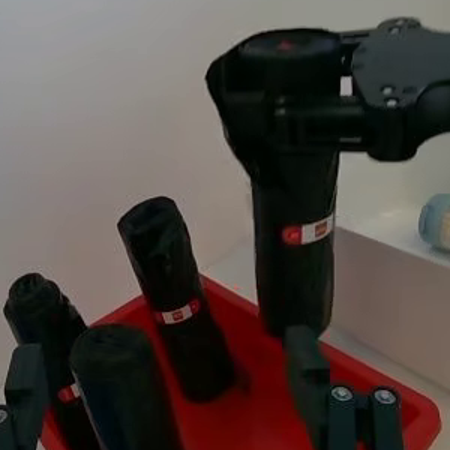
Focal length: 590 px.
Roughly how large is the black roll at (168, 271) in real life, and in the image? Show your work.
True size ≈ 15.9 cm
Edge pixels: (142, 201), (215, 397)
Apparent size = √((215 - 142)² + (397 - 201)²) = 209 px
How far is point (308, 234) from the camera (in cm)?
28.2
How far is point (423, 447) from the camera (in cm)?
29.5
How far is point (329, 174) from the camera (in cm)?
26.9
